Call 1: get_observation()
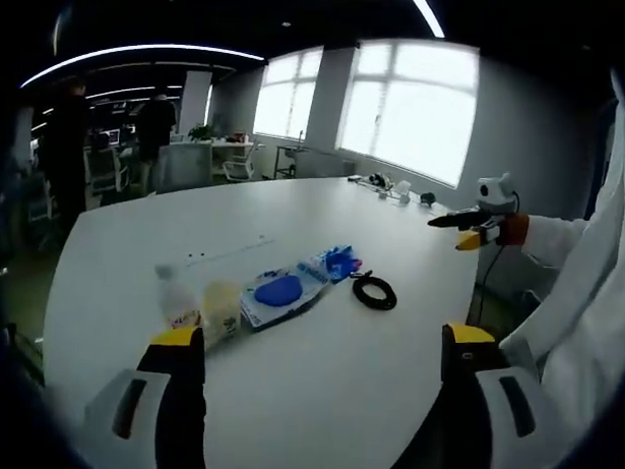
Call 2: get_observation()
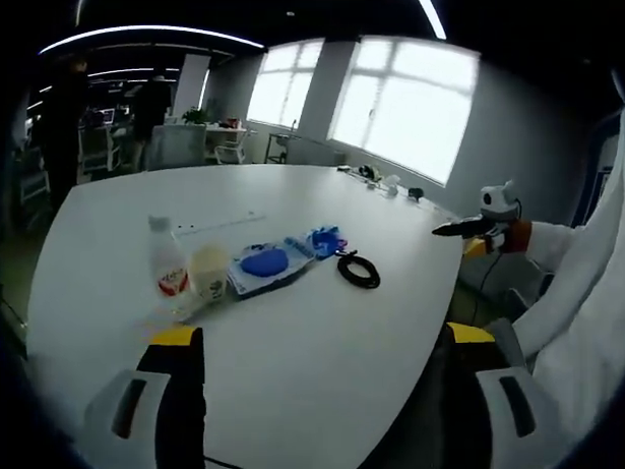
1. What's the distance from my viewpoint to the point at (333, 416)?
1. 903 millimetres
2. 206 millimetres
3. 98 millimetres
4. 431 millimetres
2
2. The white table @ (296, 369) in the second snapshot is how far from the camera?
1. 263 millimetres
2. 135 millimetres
1
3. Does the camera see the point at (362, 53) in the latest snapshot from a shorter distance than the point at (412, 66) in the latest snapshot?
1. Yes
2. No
2
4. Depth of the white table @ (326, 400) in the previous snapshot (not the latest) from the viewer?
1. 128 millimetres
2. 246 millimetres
2
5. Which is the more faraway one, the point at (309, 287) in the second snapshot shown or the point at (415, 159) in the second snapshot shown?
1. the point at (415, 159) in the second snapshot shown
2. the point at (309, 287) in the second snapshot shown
1
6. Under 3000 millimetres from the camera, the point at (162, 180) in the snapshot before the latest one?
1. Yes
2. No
1
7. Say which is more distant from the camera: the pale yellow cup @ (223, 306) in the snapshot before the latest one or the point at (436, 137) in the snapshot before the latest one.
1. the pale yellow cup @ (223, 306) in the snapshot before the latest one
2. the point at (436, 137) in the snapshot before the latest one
2
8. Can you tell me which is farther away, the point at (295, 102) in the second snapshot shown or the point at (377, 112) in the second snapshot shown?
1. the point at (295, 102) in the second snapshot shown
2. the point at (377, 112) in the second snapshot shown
1
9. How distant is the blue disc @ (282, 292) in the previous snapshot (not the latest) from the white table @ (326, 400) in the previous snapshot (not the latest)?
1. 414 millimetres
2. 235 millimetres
2
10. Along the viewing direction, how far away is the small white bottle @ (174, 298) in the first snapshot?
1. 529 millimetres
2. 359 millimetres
2
